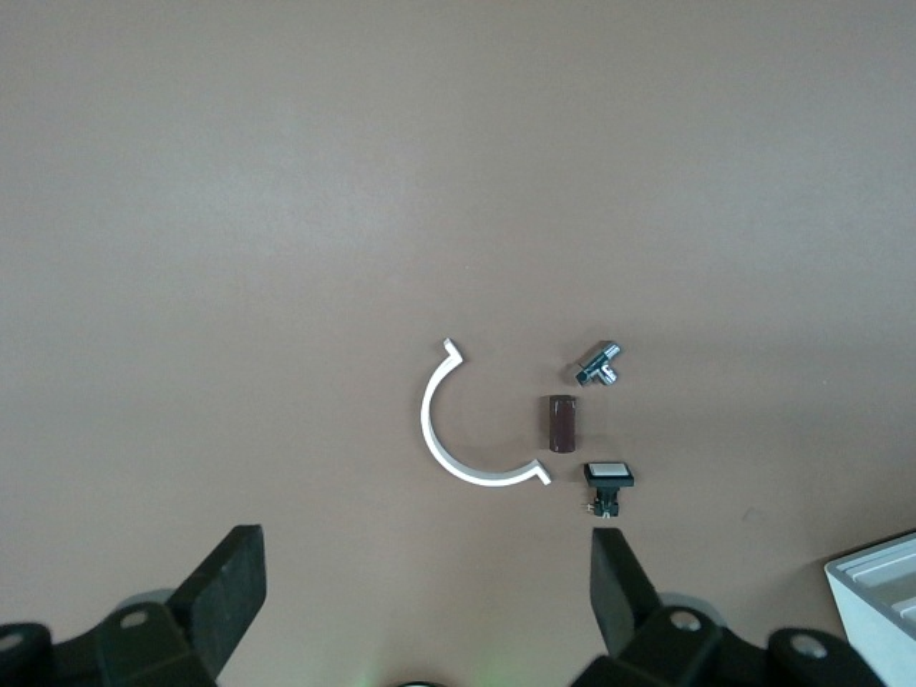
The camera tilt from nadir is 9°.
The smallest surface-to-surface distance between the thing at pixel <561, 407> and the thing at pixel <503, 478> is 21 mm.
